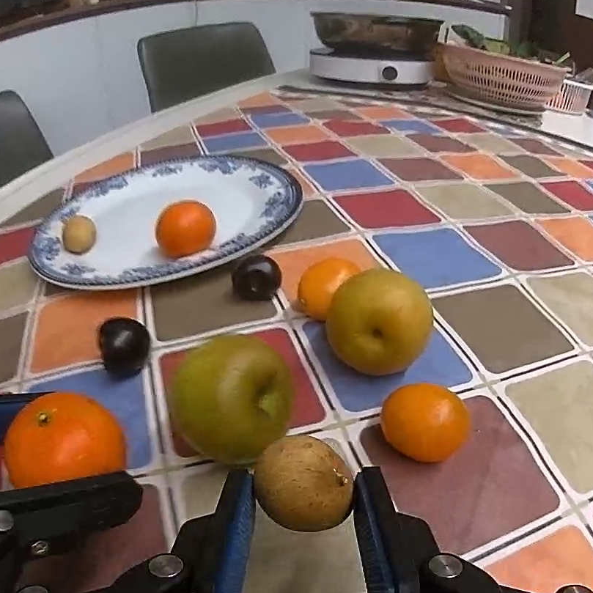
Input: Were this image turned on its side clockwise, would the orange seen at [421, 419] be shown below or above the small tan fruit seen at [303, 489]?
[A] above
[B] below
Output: [B] below
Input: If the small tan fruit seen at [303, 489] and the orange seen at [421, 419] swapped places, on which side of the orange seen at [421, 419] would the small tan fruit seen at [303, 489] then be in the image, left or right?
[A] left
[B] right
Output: [B] right
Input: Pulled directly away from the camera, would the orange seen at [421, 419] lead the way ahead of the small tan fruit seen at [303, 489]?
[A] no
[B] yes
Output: [B] yes
